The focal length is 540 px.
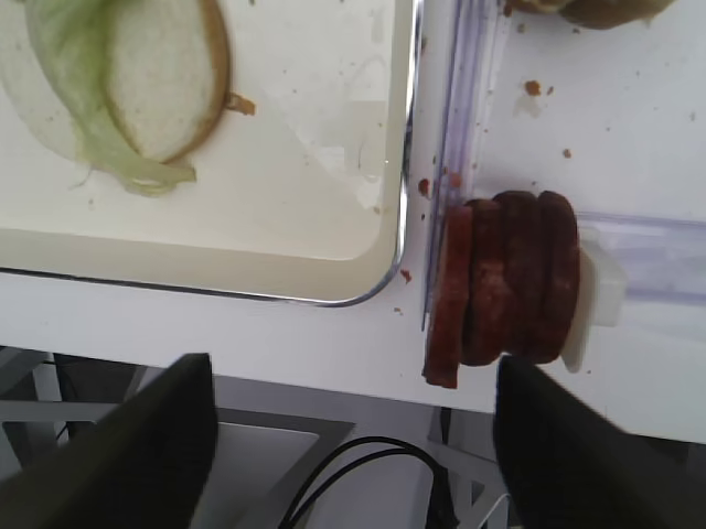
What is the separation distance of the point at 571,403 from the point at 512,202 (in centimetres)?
9.7

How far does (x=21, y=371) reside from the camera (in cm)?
122.1

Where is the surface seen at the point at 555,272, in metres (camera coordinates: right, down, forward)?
(0.062, 0.008, 0.167)

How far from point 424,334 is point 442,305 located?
0.09m

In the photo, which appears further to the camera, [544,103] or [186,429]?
[544,103]

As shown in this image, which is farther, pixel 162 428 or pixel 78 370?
pixel 78 370

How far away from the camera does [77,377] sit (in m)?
1.28

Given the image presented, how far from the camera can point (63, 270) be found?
0.761 feet

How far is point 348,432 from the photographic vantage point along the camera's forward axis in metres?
0.46

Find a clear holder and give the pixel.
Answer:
[644,255]

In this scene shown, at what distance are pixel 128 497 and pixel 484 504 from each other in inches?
13.00

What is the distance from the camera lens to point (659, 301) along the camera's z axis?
22.3 centimetres

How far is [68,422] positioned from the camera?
0.48 metres

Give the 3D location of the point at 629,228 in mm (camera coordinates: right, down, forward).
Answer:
(107, -8, 213)

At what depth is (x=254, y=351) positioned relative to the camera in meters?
0.26

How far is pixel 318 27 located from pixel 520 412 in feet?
0.51

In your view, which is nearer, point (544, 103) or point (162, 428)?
point (162, 428)

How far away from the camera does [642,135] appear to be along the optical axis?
0.20m
